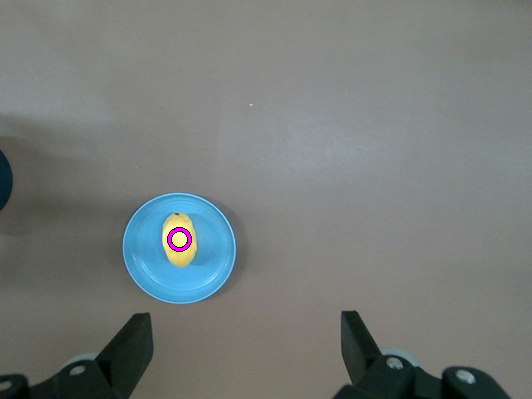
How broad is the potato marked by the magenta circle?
5 cm.
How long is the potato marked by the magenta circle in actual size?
9 cm.
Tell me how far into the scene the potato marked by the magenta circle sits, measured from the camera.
52 cm.
